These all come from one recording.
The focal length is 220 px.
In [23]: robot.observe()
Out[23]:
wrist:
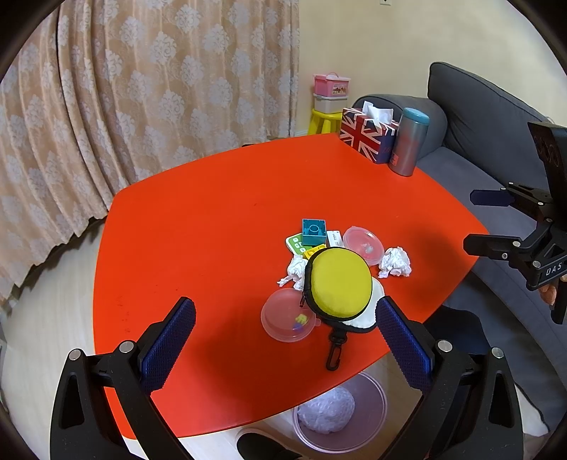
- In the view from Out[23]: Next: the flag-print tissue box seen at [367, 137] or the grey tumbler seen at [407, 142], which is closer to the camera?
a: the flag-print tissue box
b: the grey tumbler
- b: the grey tumbler
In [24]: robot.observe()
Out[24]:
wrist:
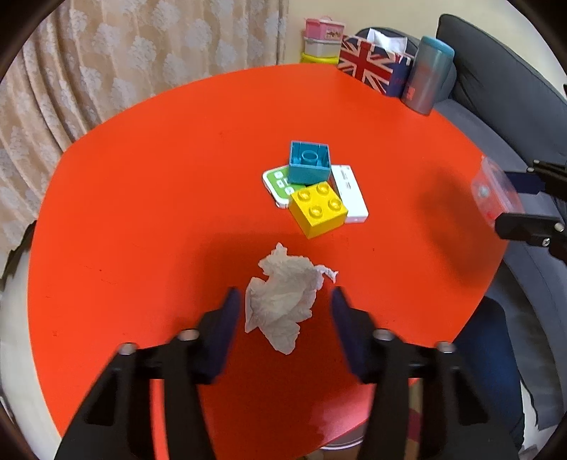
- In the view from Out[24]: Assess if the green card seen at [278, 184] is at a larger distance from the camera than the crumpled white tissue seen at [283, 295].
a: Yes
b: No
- a: Yes
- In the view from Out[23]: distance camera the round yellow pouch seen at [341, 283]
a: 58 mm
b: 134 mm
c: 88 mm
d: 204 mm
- d: 204 mm
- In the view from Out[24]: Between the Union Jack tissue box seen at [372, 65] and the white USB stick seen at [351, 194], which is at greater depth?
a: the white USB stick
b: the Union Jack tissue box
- b: the Union Jack tissue box
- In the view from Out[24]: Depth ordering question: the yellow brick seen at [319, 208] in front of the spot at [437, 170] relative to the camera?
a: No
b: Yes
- b: Yes
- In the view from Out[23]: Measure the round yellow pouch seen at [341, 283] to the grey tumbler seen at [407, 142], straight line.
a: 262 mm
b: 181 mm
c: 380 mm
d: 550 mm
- c: 380 mm
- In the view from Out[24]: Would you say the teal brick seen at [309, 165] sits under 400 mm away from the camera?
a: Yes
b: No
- a: Yes
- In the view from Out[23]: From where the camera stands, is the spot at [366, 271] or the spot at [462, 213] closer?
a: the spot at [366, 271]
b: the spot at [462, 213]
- a: the spot at [366, 271]
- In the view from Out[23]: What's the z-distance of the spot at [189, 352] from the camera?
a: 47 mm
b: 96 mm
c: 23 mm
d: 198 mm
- d: 198 mm
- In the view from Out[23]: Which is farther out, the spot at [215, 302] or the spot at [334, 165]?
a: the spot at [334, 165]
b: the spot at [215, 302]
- a: the spot at [334, 165]
